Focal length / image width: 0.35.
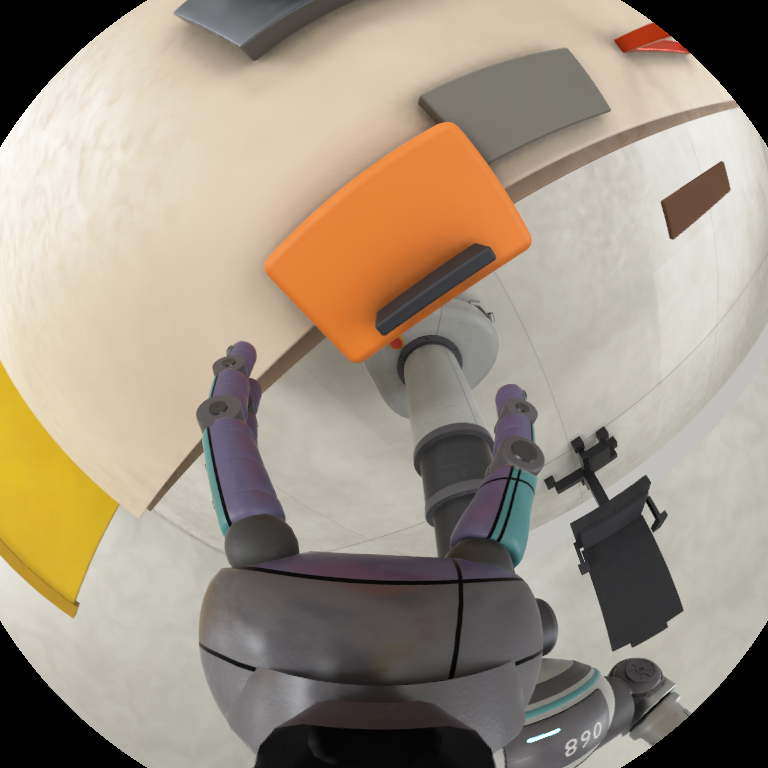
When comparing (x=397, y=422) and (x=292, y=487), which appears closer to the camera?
(x=397, y=422)

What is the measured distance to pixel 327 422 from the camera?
3.994 ft

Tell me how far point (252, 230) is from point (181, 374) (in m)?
0.154

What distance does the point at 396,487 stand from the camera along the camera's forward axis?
1496 millimetres

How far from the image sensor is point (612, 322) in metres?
0.919

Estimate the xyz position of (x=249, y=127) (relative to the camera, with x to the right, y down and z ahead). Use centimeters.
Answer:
(-8.8, -16.9, 10.6)

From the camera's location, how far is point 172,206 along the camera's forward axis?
12.9 centimetres

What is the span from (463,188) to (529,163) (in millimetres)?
72

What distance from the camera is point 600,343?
38.59 inches

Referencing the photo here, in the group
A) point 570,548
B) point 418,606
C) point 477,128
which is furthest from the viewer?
point 570,548

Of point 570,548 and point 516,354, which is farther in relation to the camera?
point 570,548

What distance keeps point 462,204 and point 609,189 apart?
1.182 m

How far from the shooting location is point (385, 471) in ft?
4.631

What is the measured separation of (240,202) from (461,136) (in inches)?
5.61

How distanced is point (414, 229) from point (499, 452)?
0.382 feet

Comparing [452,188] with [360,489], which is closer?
[452,188]

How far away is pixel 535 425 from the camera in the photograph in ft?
4.085

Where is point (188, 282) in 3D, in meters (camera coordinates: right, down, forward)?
(-0.153, -0.079, 0.164)

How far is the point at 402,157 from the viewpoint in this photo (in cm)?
10.4

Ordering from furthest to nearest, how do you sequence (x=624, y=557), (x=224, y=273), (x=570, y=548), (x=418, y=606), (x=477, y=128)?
(x=570, y=548)
(x=624, y=557)
(x=224, y=273)
(x=477, y=128)
(x=418, y=606)

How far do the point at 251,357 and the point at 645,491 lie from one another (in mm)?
1693

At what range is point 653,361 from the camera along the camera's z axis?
102.0cm

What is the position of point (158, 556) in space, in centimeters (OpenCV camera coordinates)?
(-236.2, 180.7, 173.1)
